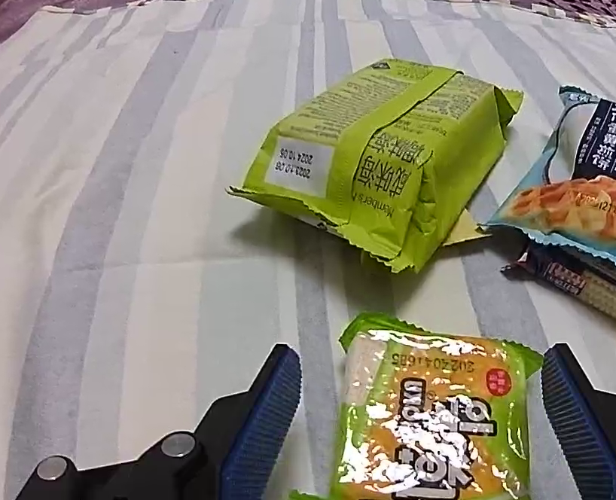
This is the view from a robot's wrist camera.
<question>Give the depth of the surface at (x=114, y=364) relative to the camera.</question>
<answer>about 172 mm</answer>
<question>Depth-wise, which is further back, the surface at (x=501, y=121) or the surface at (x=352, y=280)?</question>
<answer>the surface at (x=501, y=121)</answer>
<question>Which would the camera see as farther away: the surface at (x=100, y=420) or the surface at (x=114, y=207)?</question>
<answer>the surface at (x=114, y=207)</answer>
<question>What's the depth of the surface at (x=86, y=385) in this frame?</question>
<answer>about 166 mm</answer>
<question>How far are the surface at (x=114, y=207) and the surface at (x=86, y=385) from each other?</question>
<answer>about 95 mm</answer>
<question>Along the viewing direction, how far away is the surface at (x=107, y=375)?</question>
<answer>about 168 mm</answer>
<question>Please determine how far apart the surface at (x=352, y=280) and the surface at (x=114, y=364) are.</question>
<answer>about 104 mm</answer>
